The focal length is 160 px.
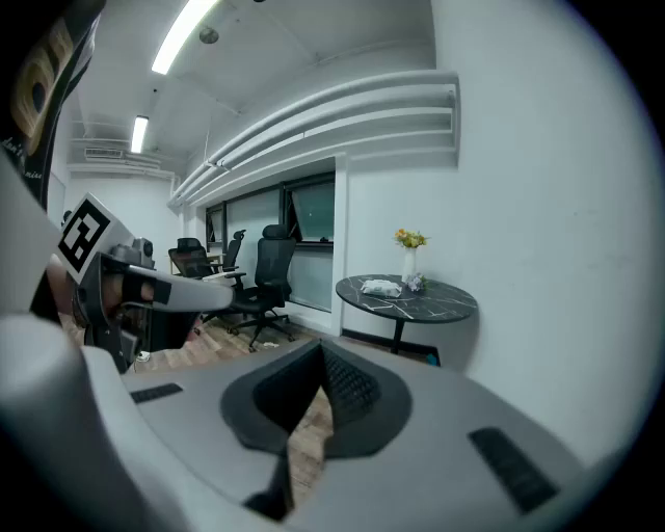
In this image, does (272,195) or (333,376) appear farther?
(272,195)

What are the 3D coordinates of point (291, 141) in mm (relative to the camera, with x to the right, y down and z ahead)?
(-354, -1302, 1378)

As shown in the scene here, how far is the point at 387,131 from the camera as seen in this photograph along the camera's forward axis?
3.619 feet

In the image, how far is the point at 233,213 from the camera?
2.764 m

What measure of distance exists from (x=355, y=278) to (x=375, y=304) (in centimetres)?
47.5

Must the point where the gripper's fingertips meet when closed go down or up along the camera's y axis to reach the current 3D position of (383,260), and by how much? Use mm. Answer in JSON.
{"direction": "up", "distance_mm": 99}

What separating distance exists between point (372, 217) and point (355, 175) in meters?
0.436

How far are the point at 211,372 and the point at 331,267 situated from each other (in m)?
1.865

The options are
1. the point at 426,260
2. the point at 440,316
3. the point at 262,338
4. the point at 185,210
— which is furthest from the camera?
the point at 185,210

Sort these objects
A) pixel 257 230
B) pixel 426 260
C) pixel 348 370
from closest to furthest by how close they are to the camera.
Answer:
pixel 348 370 → pixel 426 260 → pixel 257 230

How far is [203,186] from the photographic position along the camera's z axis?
7.656 ft

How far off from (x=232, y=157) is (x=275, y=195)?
0.807m

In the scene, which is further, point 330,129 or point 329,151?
point 329,151

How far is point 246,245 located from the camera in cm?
262.4

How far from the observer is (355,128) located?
114.6 cm

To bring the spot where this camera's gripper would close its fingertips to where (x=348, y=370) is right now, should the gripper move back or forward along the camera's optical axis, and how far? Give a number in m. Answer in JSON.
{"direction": "back", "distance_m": 0.031}

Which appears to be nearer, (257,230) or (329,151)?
(329,151)

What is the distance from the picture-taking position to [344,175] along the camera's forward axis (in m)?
1.319

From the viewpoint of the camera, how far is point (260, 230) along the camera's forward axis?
2.404m

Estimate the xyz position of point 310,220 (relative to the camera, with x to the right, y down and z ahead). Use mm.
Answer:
(-203, -603, 2056)

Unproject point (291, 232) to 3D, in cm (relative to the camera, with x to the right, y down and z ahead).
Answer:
(-48.5, -47.9, 219.5)

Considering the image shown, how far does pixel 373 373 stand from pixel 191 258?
7.764ft

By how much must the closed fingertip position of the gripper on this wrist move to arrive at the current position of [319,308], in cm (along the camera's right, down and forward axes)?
(-7.1, 52.6, 197.5)

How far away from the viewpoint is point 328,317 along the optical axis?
73.01 inches

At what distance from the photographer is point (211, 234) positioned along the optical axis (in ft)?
10.953

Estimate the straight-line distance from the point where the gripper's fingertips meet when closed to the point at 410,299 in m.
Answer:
0.722

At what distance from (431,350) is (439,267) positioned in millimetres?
757
